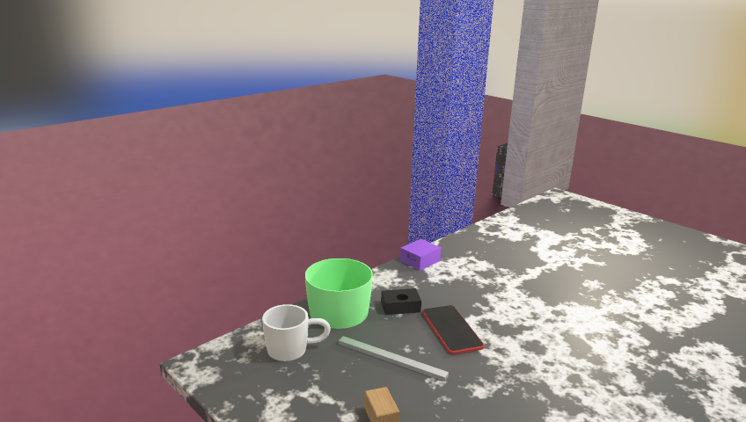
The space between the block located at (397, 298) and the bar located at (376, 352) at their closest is 11 centimetres.
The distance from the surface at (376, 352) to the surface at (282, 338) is 17 centimetres.
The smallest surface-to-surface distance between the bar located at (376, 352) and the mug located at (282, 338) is 3 centimetres.
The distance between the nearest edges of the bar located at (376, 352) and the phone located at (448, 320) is 6 centimetres.
